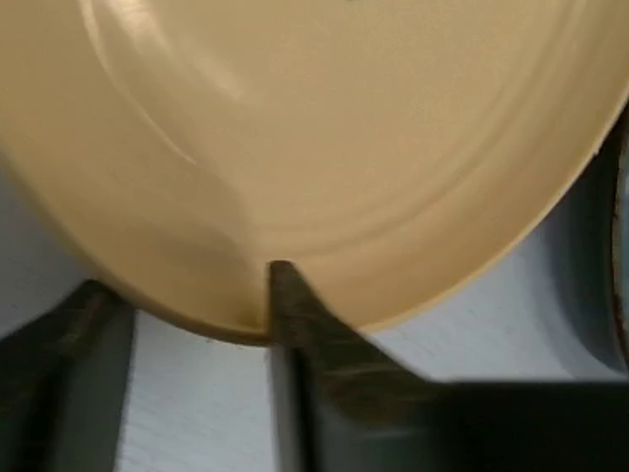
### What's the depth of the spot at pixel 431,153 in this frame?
Approx. 0.188m

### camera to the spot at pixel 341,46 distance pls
Approx. 0.167m

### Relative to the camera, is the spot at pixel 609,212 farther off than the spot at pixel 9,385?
Yes

